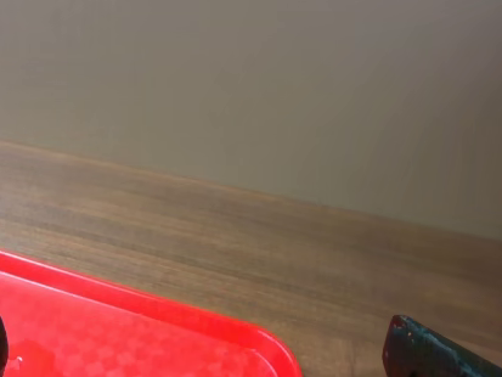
Shift needed to aim at the tray at (117,348), excluding any forward motion? I need it in centimetres.
left 6.5 / down 18.2

How far ahead of the fingertips, in the direction they point, is the tray at (117,348)? I need it in centimetres.
16.6

